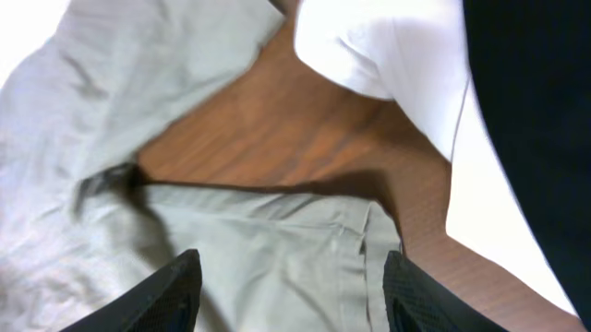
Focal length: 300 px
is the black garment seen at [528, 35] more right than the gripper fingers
Yes.
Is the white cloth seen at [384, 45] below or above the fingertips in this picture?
Above.
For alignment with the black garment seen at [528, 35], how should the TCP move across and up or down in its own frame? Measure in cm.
Right by 11.0 centimeters, then up by 6.8 centimeters.
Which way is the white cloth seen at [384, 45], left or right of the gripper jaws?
Right.
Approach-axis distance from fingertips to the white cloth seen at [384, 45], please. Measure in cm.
12.9 centimeters.
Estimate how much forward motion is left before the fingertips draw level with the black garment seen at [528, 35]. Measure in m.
0.080 meters.
